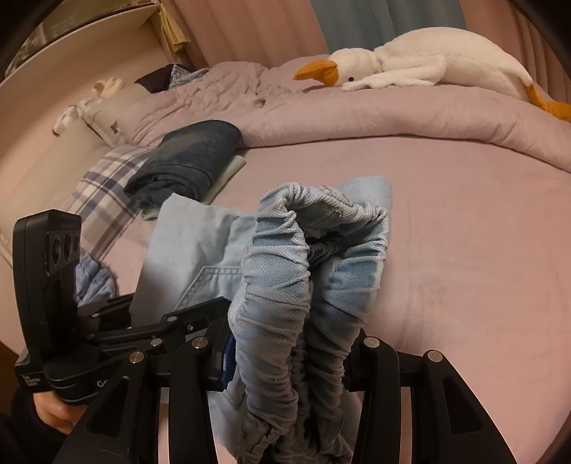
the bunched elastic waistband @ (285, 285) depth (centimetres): 6.6
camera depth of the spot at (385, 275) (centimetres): 17.4
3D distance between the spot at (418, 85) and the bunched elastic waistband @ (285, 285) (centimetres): 41.0
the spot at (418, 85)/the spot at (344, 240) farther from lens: spot at (418, 85)
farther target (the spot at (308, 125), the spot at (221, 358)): spot at (308, 125)
